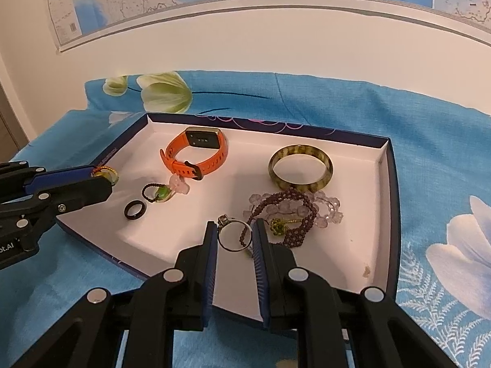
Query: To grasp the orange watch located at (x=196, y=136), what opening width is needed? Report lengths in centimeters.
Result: Approximately 6.8 cm.
